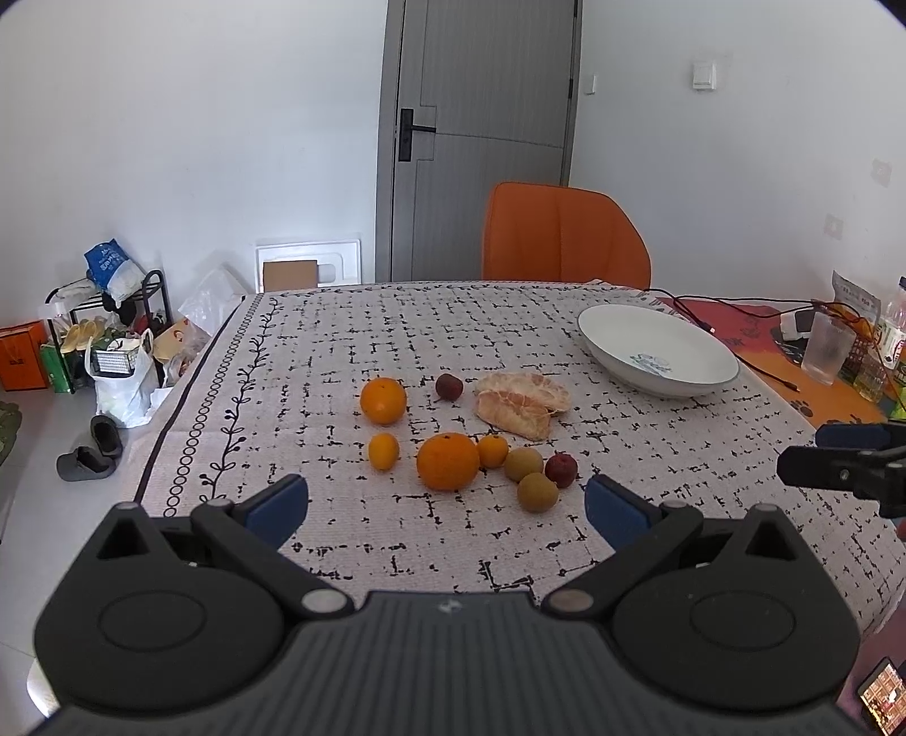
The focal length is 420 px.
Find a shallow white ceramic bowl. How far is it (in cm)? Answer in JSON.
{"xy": [656, 351], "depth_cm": 49.0}
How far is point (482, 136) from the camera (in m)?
1.611
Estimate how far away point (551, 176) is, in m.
1.771
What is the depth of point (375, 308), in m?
0.556
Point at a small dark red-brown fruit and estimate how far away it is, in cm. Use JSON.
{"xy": [561, 469], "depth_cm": 28.6}
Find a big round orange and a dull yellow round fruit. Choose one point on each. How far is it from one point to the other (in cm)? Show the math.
Big round orange: pixel (448, 458), depth ≈ 27.5 cm
Dull yellow round fruit: pixel (524, 461), depth ≈ 28.8 cm
Offset in the image plane ≈ 5.3 cm
Depth offset = 28.8 − 27.5 = 1.3 cm
Distance = √(offset in the image plane² + depth offset²) = √(5.3² + 1.3²) = 5.5 cm
